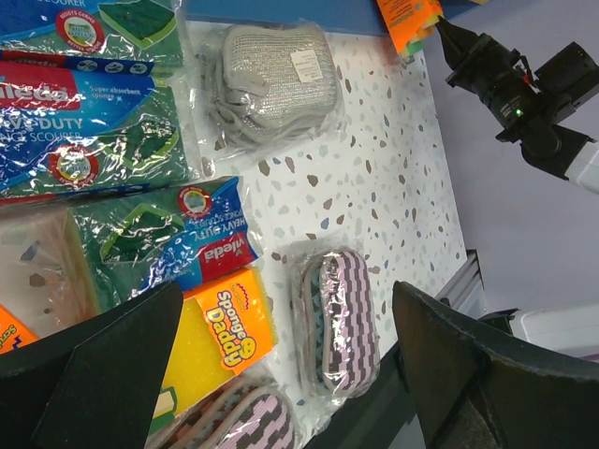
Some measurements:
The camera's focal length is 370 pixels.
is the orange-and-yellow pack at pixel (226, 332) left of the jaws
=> yes
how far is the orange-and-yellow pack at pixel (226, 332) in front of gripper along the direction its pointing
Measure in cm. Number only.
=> 4.0
